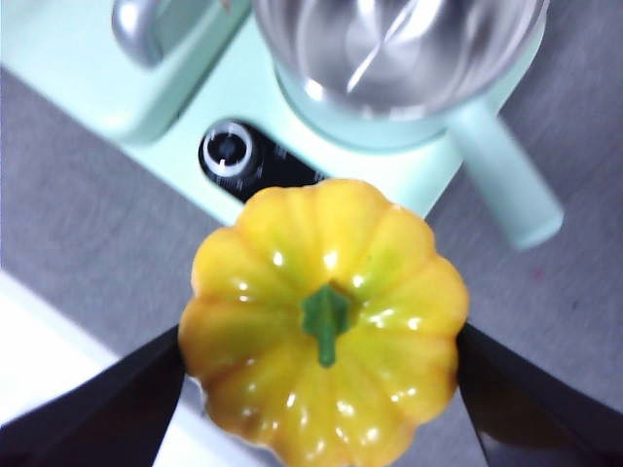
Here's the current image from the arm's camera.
Give the depth of the pumpkin at (323, 322) relative to the camera. Report lengths in inches. A rough figure will do. Say it as you would aloud. Four inches
distance camera the point at (165, 400)
Report lengths in inches. A rough figure will do. Say it as you would aloud. Four inches
Next, the distance between the point at (282, 34) and the pumpkin at (323, 322). Report lengths in inches. A rough figure will do. Say it as you would aloud. Eight inches
9.1 inches — is the point at (103, 245) closer than that to the camera? No
Depth to the point at (84, 271), please. Report lengths in inches. A rough figure will do. Say it as you would aloud. Fifteen inches
At what distance from the camera does the point at (447, 38) appear (inches)? A rough figure will do. Say it as you would aloud. Twelve inches
